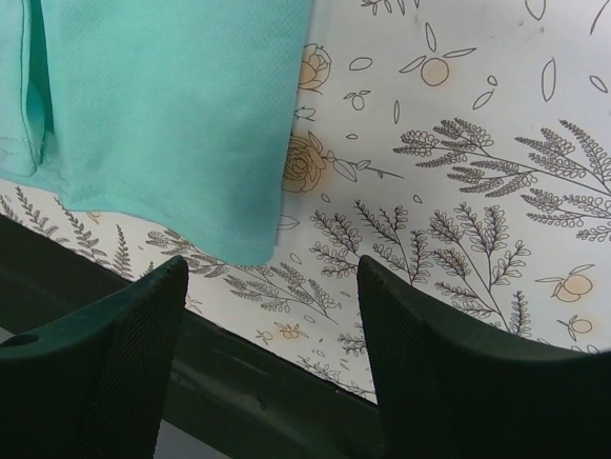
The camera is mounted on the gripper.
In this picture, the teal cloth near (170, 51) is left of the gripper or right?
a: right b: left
b
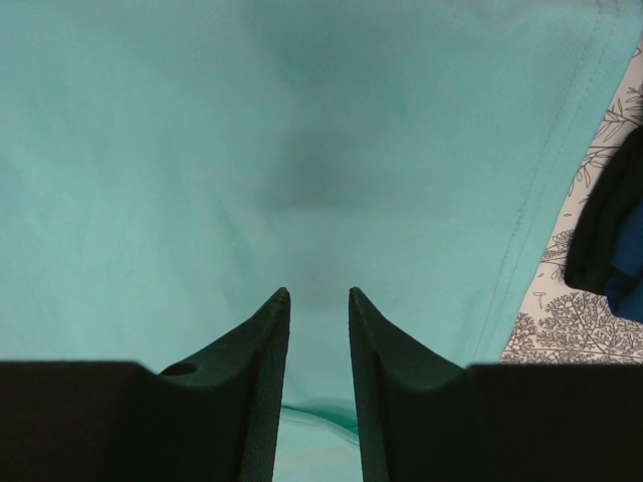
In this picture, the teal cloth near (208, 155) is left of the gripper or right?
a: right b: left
b
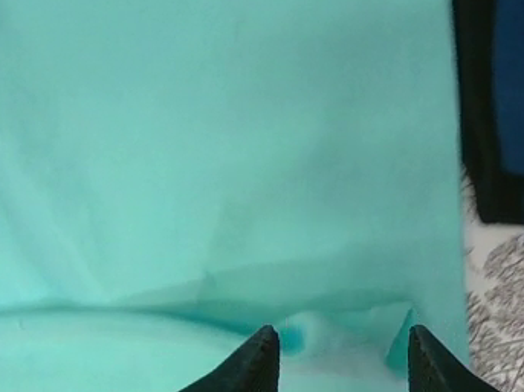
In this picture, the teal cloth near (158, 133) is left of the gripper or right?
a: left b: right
a
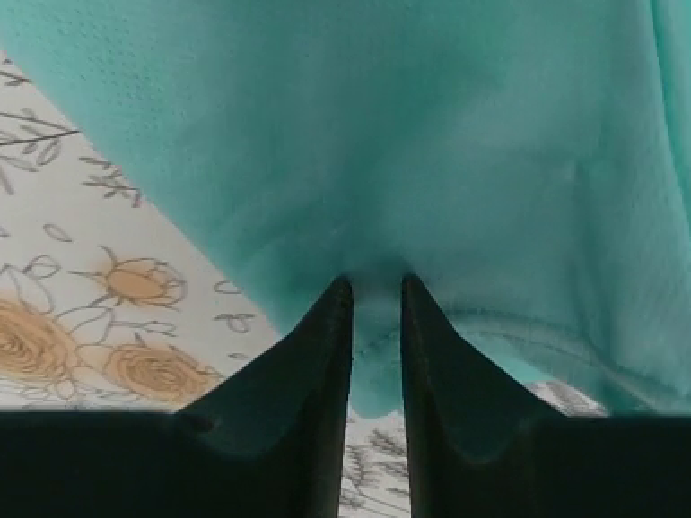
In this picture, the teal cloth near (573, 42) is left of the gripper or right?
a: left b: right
b
